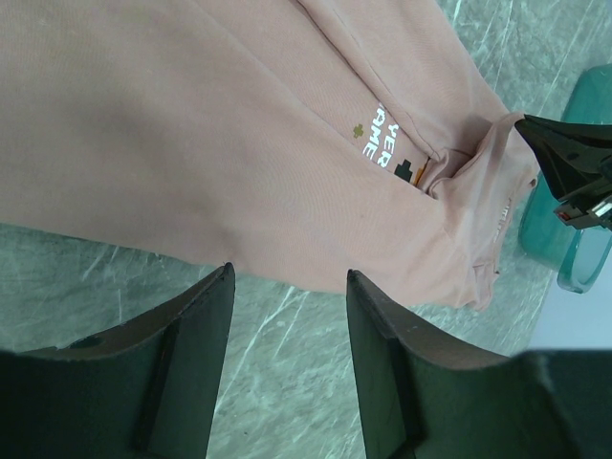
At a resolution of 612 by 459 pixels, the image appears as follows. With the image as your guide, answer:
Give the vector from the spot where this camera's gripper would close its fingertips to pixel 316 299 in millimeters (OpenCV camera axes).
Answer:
(15, 40, 167)

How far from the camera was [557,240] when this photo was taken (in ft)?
1.769

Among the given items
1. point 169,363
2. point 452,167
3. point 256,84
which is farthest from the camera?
point 452,167

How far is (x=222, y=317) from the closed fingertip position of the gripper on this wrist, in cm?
3.2

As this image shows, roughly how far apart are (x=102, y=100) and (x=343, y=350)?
0.956ft

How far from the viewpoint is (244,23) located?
20.7 cm

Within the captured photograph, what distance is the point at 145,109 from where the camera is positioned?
0.605ft

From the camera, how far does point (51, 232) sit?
0.573ft

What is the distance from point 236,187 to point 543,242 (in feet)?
1.705

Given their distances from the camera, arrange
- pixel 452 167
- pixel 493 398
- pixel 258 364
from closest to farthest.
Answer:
1. pixel 493 398
2. pixel 258 364
3. pixel 452 167

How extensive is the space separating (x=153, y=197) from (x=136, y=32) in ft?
0.261

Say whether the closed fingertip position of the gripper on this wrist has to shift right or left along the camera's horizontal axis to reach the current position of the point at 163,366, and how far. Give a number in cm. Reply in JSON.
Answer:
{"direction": "left", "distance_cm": 2.4}

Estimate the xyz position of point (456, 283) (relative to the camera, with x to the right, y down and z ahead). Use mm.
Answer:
(185, 63, 455)

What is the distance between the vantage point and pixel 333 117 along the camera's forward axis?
26.8 cm

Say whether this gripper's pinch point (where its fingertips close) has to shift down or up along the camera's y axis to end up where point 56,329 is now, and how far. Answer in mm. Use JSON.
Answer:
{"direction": "down", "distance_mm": 33}

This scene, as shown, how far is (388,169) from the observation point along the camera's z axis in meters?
0.326

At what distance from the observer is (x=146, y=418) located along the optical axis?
7.0 centimetres

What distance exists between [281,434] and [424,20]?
37.4 centimetres

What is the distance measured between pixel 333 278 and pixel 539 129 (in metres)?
0.212

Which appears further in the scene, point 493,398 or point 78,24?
point 78,24

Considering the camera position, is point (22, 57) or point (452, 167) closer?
point (22, 57)

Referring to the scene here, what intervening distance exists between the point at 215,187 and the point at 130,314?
8.8 cm

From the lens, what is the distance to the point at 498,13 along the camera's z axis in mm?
374

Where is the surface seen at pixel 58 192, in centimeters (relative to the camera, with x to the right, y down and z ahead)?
(-11.4, -1.8, 17.1)

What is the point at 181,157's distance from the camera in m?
0.203

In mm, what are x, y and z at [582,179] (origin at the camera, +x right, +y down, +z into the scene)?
(210, -40, 280)

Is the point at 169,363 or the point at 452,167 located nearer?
the point at 169,363
